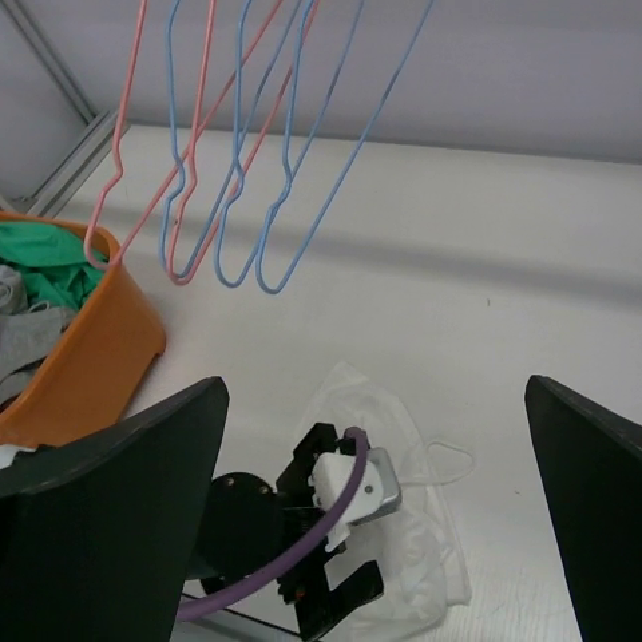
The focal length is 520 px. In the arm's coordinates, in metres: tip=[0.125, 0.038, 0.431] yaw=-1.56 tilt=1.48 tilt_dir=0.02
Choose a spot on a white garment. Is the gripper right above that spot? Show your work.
White garment: at (413, 545)
Going straight down, the gripper lands at: (434, 590)
Offset right in the picture ≈ -0.018 m
Offset up in the picture ≈ 0.042 m
Picture right, in the arm's axes = (cos(yaw), sin(yaw)) = (cos(-1.56), sin(-1.56)) = (0.011, -1.000)
Picture up, in the arm's axes = (-sin(yaw), cos(yaw)) = (1.000, 0.011)
Move = offset right × picture right + offset up × picture up = -0.018 × (0.011, -1.000) + 0.042 × (1.000, 0.011) = (0.042, 0.018) m
Target = tip + move = (0.125, 0.038) + (0.042, 0.018) = (0.167, 0.056) m
Distance to move = √(0.042² + 0.018²) = 0.046 m
Lined up (within 0.02 m)? 0.046 ≥ 0.02, so no
